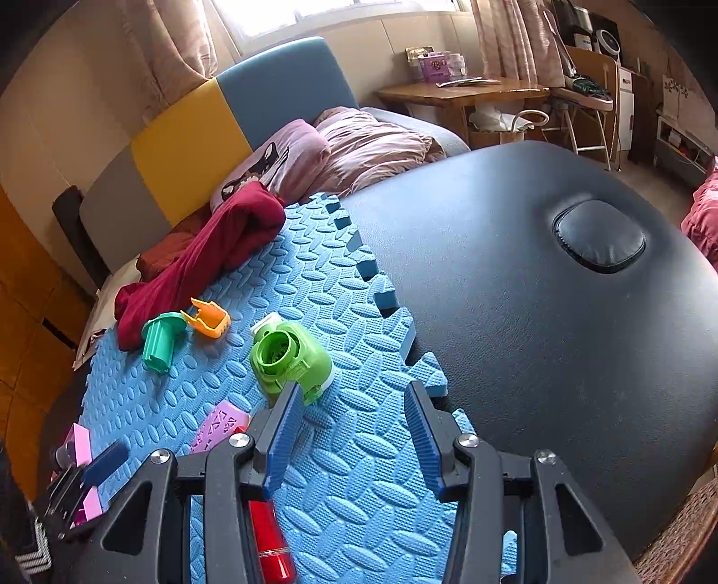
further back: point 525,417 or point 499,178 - Point 499,178
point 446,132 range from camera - 0.473 metres
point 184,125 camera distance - 0.606 metres
